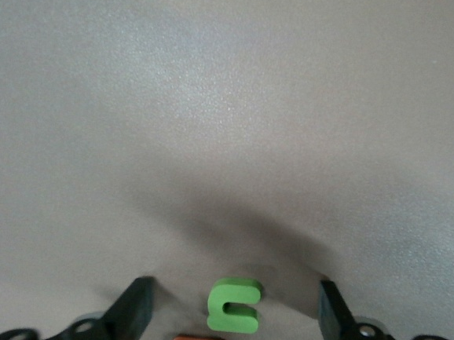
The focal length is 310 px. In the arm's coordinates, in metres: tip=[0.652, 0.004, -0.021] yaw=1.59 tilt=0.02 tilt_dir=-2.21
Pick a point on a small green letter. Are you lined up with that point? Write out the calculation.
Small green letter: at (229, 291)
Where the gripper would land: (234, 296)
Offset right in the image ≈ 0.000 m
Offset up in the image ≈ 0.013 m
Image right, in the arm's axes = (cos(yaw), sin(yaw)) = (cos(1.59), sin(1.59)) = (-0.019, 1.000)
Image up, in the arm's axes = (-sin(yaw), cos(yaw)) = (-1.000, -0.019)
Move = offset right · image right + offset up · image up = 0.000 · (-0.019, 1.000) + 0.013 · (-1.000, -0.019) = (-0.013, 0.000) m
Goal = tip + move = (0.652, 0.004) + (-0.013, 0.000) = (0.639, 0.004) m
Length of the move = √((-0.013)² + 0.000²) = 0.013 m
Lined up (within 0.02 m)? 0.013 < 0.02, so yes
